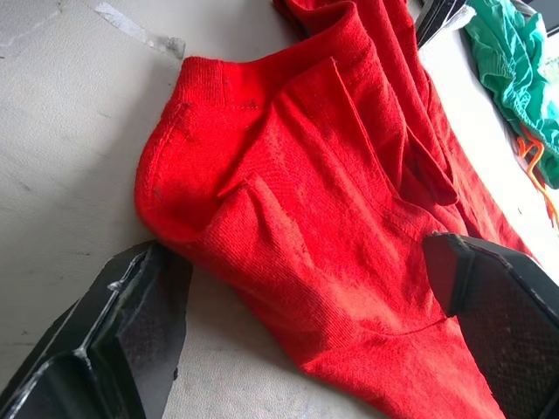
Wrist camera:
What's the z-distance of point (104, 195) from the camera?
90 mm
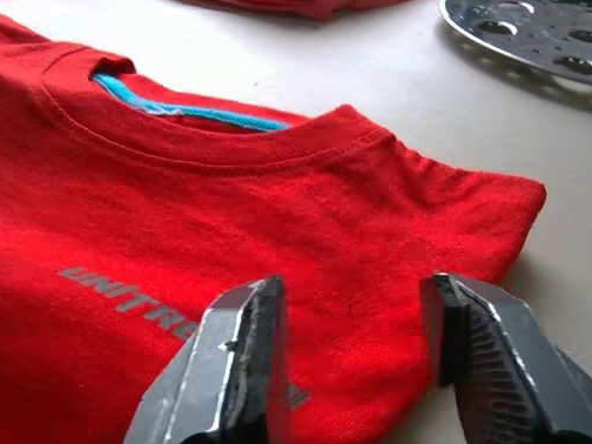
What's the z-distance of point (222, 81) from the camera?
256 mm
